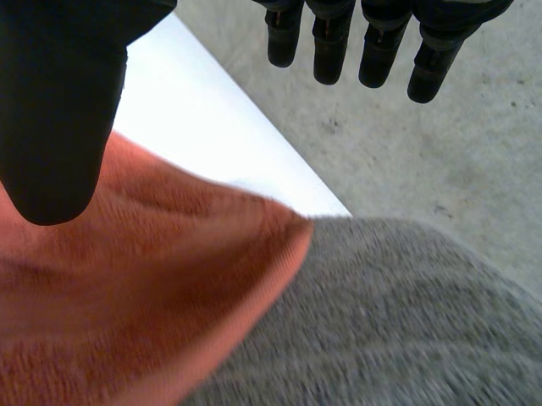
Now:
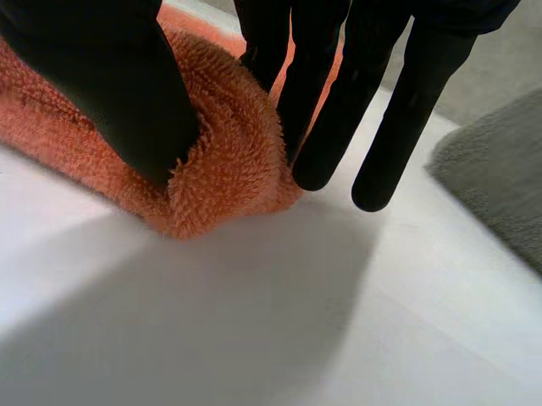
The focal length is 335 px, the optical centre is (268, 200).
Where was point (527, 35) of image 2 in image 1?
[417, 138]
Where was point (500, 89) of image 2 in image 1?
[383, 179]
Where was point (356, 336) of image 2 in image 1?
out of view
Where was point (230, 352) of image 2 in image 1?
out of view
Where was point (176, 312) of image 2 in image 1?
out of view
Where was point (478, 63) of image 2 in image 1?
[371, 146]
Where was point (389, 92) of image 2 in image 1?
[284, 141]
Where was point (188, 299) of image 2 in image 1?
out of view
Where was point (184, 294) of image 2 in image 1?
out of view
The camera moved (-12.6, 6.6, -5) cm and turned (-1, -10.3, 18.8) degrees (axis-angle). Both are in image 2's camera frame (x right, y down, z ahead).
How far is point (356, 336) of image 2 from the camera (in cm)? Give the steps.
Match in image 1: out of view, so can't triangulate
Estimated depth ~ 21.3 cm
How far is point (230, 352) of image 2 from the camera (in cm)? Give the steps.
Match in image 1: out of view, so can't triangulate
Estimated depth ~ 18.3 cm
